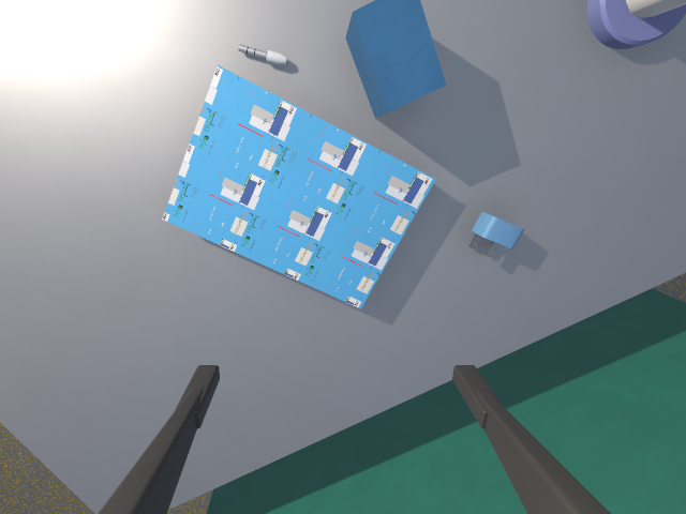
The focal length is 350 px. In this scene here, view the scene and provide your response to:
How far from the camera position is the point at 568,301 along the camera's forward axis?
474 millimetres

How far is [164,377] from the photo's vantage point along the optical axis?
18.28 inches

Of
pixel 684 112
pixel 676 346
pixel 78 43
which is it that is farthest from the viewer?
pixel 676 346

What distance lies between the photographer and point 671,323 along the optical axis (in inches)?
25.22

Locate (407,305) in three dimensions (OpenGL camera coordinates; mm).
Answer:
(80, -63, -459)

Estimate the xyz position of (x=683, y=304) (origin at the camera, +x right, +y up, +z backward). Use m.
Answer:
(0.586, -0.084, -0.663)

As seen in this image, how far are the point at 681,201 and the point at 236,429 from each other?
634mm

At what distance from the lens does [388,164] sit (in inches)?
14.64

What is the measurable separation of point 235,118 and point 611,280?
488mm

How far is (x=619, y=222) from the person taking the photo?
1.464 feet

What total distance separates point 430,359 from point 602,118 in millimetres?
342

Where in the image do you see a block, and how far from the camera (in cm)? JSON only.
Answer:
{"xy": [393, 54], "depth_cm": 30.4}

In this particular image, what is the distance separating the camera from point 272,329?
1.492 ft

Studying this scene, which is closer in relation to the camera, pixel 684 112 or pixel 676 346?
pixel 684 112

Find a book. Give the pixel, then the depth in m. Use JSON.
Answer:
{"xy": [293, 191], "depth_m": 0.372}

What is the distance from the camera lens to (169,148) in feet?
1.24

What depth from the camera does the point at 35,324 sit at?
1.403ft

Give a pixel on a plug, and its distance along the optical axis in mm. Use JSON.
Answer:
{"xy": [495, 232], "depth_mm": 402}

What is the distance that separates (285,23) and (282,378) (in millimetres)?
424

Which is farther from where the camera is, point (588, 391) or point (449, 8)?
point (588, 391)
